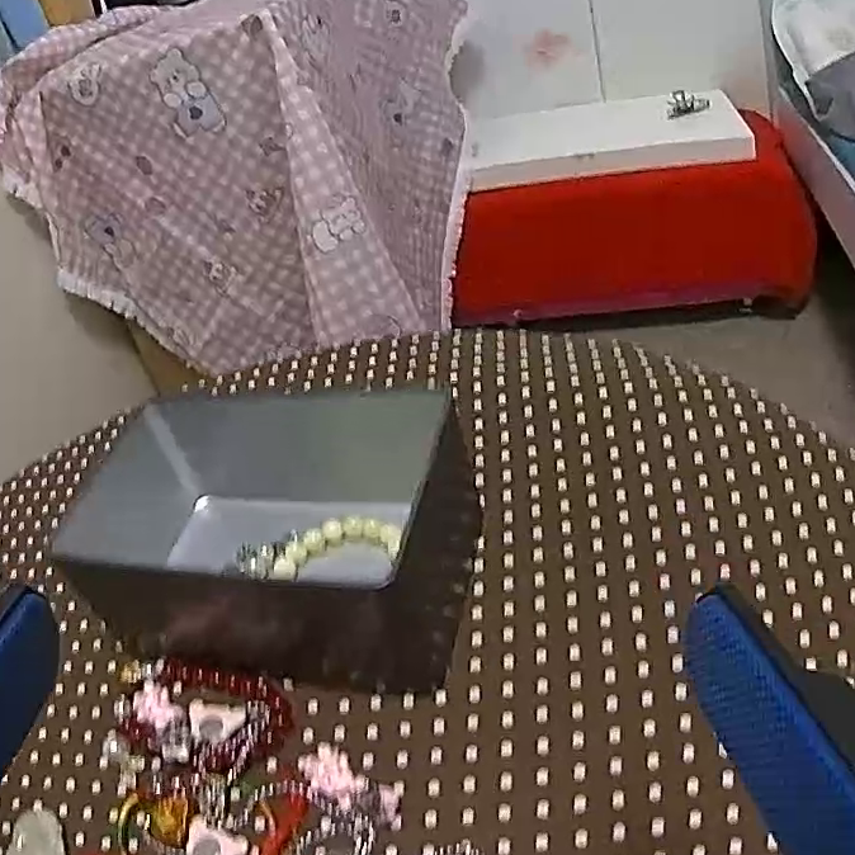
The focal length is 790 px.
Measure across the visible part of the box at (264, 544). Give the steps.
Real span ~ 11.0 cm
Edges: (248, 670), (285, 393)
Span in pixels = sqrt((285 - 248)**2 + (670 - 393)**2) = 279 px
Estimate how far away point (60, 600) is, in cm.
34.4
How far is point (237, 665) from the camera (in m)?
0.281
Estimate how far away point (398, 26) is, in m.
1.260
